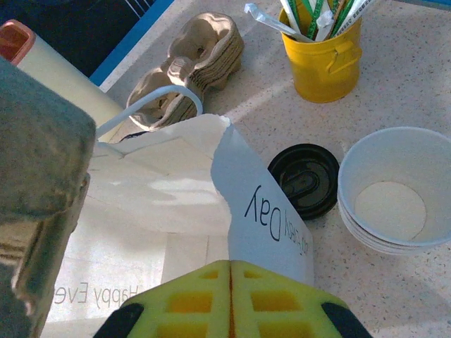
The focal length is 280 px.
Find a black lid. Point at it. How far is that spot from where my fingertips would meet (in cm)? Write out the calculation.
Where the fingertips would meet: at (230, 274), depth ≈ 9.3 cm
Black lid: at (304, 169), depth ≈ 34.3 cm
Forward = object depth - fingertip depth = 34.3 - 9.3 = 25.0 cm
Right of the fingertips ≈ 9.6 cm
Down from the fingertips ≈ -3.8 cm
Straight-line distance = √(forward² + right² + down²) = √(25.0² + 9.6² + (-3.8)²) = 27.0 cm
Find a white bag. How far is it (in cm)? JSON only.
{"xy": [174, 188], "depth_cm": 19.3}
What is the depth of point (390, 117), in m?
0.352
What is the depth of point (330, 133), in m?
0.375
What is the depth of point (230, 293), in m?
0.068
